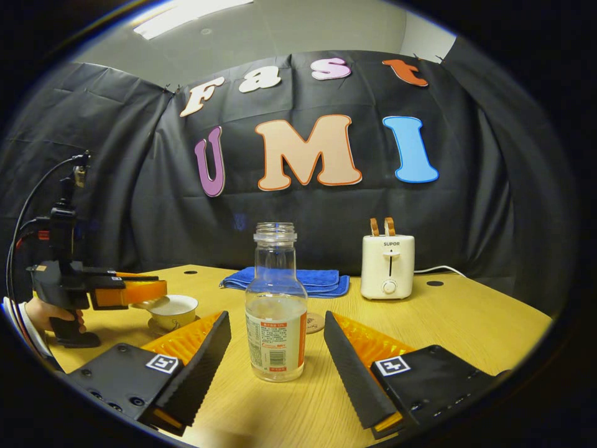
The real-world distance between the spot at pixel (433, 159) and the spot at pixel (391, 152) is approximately 17.1 centimeters.
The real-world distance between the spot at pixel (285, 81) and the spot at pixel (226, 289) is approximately 100.7 centimeters.
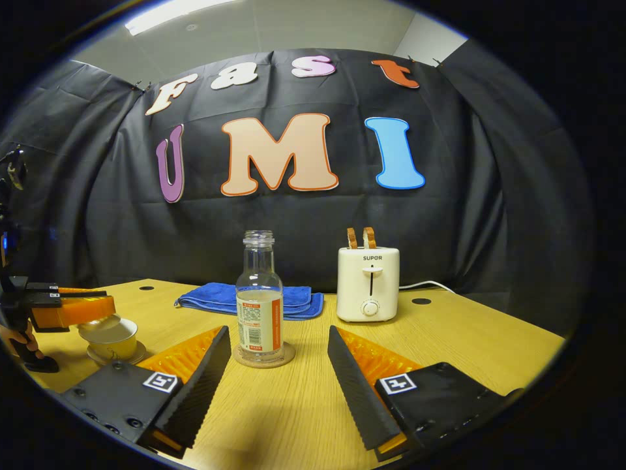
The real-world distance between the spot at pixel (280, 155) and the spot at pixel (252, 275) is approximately 50.9 centimeters.
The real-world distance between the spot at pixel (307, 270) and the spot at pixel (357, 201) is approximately 28.1 centimeters.
